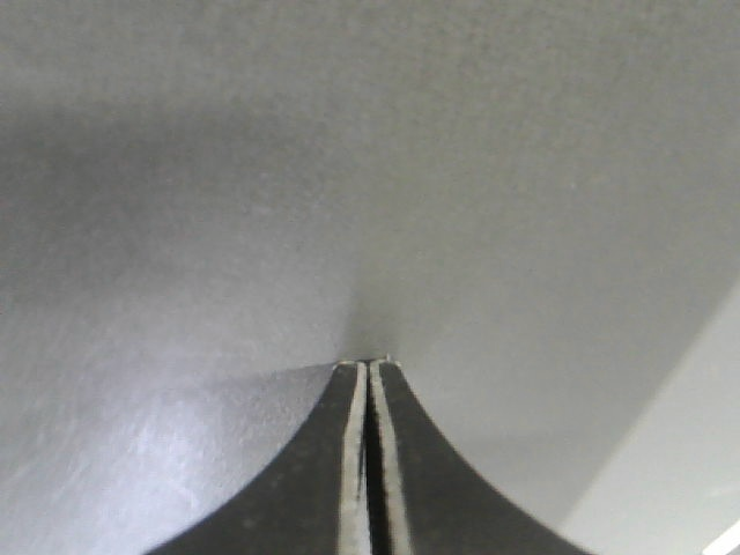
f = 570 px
What's the distance to point column 478, row 457 from the camera position? (Unit: millimetres) Answer in JSON. -> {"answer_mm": 156}
Estimate, in the real 3D scene, the distance from point column 221, row 249 to point column 190, row 510. (Unit: millimetres) Answer in JSON. -> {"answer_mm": 71}
What's the distance to point column 584, row 79 from the camera position? (Unit: millimetres) Answer in JSON. -> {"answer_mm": 99}
Of the two, point column 725, row 368 and point column 22, row 371, which one is farther back? Answer in JSON. -> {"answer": "point column 725, row 368"}
